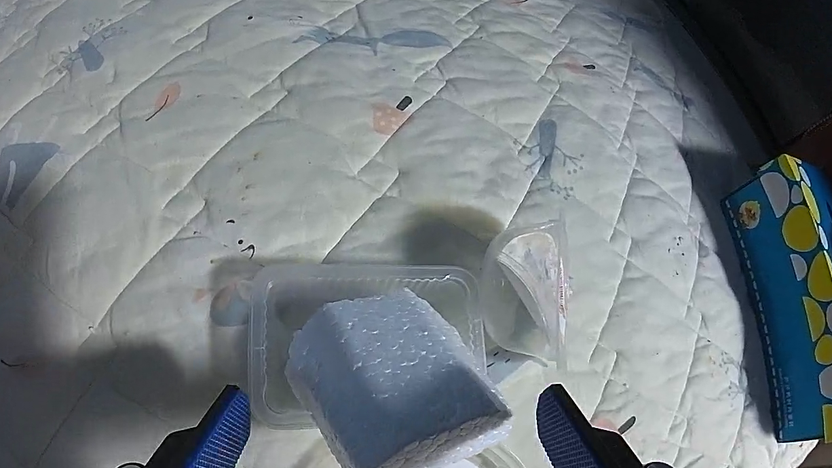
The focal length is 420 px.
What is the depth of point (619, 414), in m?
0.195
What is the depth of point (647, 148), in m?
0.271
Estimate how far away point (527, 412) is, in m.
0.185
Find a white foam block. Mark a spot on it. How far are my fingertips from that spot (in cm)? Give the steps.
Where the fingertips would meet: at (389, 387), depth: about 13.1 cm
White foam block: at (397, 394), depth: about 11.6 cm
Ahead = object depth - fingertip depth = 11.6 - 13.1 = -1.5 cm
Right of the fingertips: about 0.2 cm
Down from the fingertips: about -0.2 cm
Distance = sqrt(ahead^2 + right^2 + down^2) = sqrt((-1.5)^2 + 0.2^2 + (-0.2)^2) = 1.5 cm
